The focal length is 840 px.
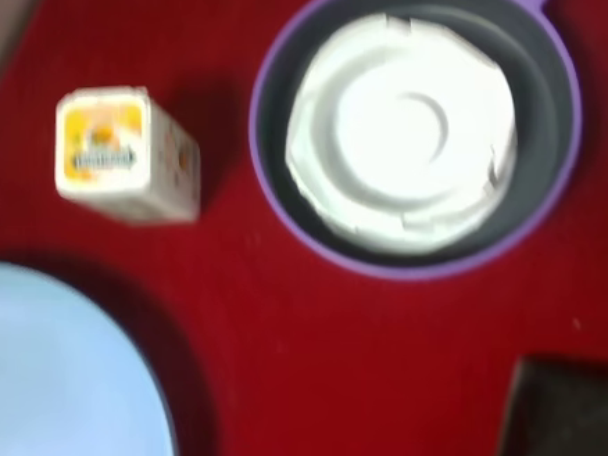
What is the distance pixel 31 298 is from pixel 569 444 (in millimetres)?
264

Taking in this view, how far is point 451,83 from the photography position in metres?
0.392

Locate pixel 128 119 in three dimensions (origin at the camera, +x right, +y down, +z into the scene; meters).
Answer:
(-0.072, -0.045, 0.348)

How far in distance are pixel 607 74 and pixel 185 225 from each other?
8.46 inches

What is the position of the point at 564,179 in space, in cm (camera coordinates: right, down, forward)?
(11.2, -2.1, 36.9)

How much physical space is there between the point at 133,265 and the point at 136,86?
92 mm

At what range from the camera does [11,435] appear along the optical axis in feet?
1.366

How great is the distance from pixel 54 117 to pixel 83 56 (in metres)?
0.035

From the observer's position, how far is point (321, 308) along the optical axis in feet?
1.337

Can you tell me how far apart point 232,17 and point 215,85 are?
3.6 centimetres

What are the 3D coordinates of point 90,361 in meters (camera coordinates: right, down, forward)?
(-0.106, 0.066, 0.414)

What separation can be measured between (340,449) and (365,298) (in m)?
0.073

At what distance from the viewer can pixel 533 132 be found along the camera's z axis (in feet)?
1.292

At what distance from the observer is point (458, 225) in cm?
38.9

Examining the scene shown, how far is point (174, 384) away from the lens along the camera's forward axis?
41.1 cm

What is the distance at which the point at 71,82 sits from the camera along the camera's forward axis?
44.0cm

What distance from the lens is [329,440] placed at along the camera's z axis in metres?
0.399

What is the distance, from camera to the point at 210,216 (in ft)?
1.379
